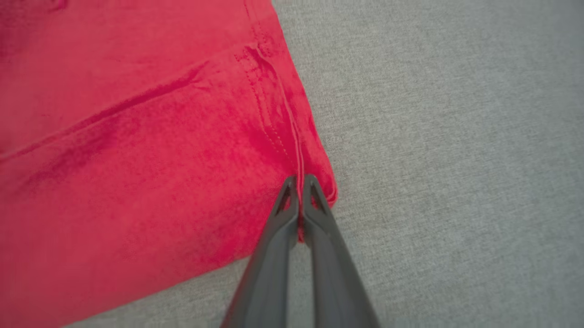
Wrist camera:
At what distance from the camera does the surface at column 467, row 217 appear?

About 12.6 centimetres.

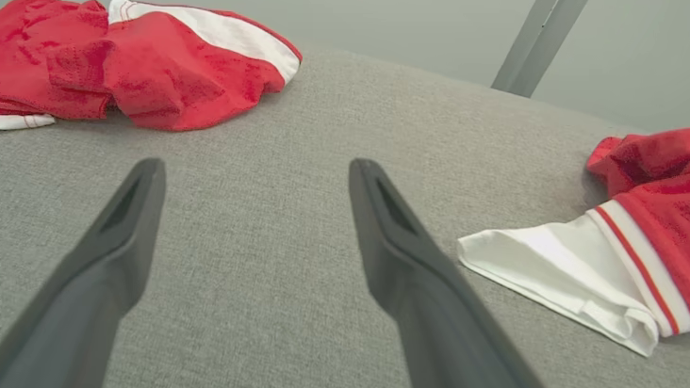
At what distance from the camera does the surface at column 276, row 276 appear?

About 24.0 centimetres.

